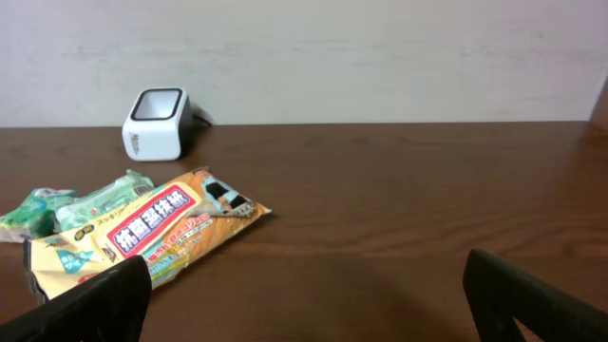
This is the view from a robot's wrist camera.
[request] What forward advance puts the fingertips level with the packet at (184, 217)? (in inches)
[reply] About 7.3 inches
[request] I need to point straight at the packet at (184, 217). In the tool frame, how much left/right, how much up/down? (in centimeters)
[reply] 11.7 centimeters to the left; 9.8 centimeters down
